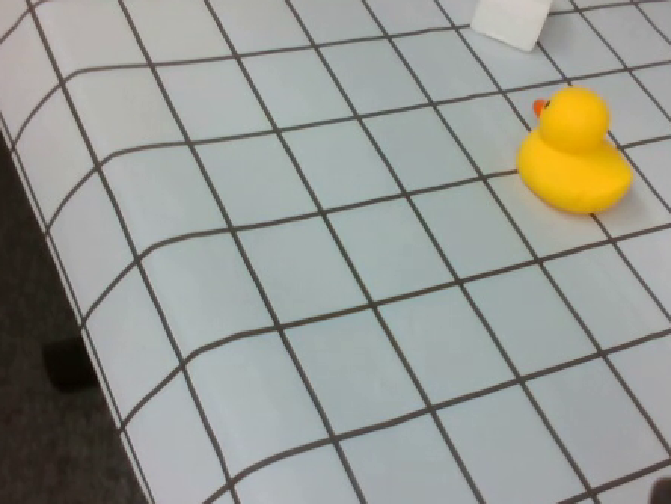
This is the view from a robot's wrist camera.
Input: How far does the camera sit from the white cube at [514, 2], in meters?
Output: roughly 0.457 m
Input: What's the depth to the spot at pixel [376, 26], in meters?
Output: roughly 0.459 m
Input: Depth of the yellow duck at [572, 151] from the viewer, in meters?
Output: roughly 0.393 m
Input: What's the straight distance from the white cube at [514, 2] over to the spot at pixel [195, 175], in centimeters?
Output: roughly 19.1 cm
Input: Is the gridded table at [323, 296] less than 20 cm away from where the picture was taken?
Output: no
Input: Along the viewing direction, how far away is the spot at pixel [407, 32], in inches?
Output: roughly 18.1 in
